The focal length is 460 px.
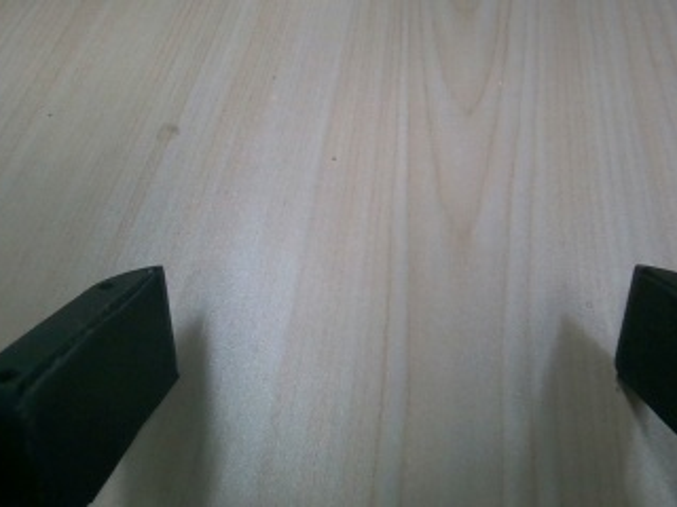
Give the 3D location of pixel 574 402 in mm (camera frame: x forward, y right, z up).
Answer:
(94, 49, -31)

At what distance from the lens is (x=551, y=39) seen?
0.470 ft

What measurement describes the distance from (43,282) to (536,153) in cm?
12.7

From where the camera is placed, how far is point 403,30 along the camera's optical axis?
0.477 feet

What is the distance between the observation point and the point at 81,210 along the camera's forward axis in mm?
116

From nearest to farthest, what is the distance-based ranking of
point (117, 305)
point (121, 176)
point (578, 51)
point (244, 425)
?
point (117, 305)
point (244, 425)
point (121, 176)
point (578, 51)

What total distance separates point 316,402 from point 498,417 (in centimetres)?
3.7

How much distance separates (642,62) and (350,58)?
90mm

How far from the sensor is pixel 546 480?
0.087m

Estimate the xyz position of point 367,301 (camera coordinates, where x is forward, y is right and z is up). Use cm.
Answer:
(10.4, 0.7, -1.1)

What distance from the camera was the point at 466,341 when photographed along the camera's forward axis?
100 mm

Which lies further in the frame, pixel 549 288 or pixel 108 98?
pixel 108 98

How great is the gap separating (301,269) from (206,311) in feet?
0.077

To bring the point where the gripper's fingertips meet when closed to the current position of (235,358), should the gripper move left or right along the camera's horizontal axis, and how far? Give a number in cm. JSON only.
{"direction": "left", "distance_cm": 3.4}

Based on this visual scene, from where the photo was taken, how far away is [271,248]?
111mm

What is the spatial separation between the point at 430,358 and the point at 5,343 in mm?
91

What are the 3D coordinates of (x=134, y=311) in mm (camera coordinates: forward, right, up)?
(71, -31, -9)

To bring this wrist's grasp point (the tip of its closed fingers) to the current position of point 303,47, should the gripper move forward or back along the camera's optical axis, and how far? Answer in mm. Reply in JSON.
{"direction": "forward", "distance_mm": 29}

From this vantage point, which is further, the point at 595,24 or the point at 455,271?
the point at 595,24

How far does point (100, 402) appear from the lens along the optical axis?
0.207 ft

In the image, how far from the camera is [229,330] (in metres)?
0.101

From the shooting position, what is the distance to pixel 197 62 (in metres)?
0.139

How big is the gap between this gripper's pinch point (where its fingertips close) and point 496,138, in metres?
0.052

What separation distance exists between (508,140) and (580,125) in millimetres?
22

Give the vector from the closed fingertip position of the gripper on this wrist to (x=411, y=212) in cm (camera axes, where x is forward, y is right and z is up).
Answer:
(0.1, 0.6, 1.8)

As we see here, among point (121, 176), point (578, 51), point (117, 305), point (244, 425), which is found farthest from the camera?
point (578, 51)

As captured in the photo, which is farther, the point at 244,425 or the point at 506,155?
the point at 506,155
